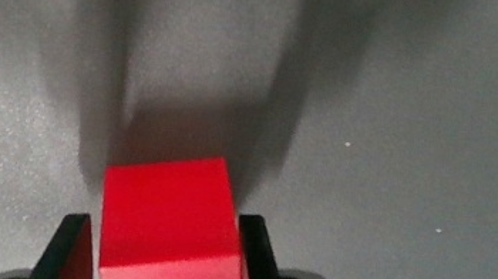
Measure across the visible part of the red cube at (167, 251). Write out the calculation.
True size ≈ 3.4 cm
Edges: (100, 258), (240, 244)
Apparent size = √((240 − 100)² + (258 − 244)²) = 141 px
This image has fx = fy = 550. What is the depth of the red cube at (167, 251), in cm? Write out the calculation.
Distance = focal length × true size / apparent size = 550 × 3.4 / 141 = 13.3 cm
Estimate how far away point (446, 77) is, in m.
0.152
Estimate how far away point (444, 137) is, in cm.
16.3
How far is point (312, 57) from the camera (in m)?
0.146
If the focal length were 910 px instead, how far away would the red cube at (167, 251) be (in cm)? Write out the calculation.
Distance = focal length × true size / apparent size = 910 × 3.4 / 141 = 21.9 cm
